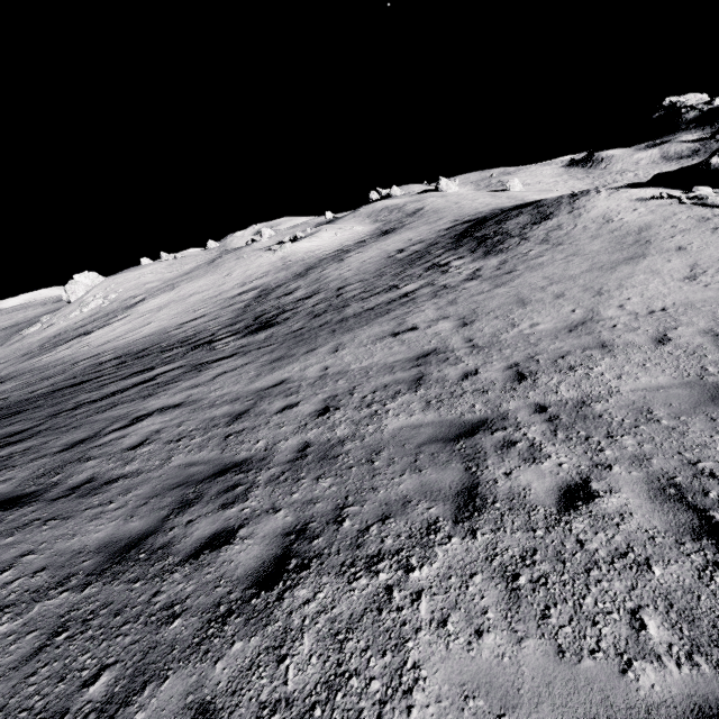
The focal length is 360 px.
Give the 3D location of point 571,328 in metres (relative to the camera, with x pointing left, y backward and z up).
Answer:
(-5.43, -9.22, 0.79)

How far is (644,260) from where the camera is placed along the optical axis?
1248 cm

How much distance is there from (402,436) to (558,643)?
3.62 meters

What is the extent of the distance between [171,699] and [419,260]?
74.3 ft

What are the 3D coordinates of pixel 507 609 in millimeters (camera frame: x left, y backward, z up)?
(-1167, -2840, -1975)

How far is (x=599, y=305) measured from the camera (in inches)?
401

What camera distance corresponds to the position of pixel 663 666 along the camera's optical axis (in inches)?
92.4

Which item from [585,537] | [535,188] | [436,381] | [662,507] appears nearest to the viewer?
[585,537]

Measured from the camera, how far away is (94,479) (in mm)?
6691

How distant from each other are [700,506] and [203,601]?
492 cm

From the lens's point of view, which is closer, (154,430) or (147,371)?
(154,430)

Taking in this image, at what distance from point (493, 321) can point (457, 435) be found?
6126 mm

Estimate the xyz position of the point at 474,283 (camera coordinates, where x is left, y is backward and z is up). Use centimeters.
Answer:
(-484, -1512, 319)

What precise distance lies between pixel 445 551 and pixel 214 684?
2127 mm

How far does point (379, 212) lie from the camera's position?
6012cm

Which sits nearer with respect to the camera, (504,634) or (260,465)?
(504,634)

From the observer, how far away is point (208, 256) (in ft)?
168

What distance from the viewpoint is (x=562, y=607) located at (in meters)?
2.80

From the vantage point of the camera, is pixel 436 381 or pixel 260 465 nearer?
pixel 260 465

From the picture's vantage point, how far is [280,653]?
107 inches

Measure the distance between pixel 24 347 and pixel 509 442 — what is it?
1827 inches

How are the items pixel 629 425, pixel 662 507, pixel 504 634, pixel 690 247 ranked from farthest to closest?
pixel 690 247 → pixel 629 425 → pixel 662 507 → pixel 504 634

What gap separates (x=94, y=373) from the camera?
1784cm
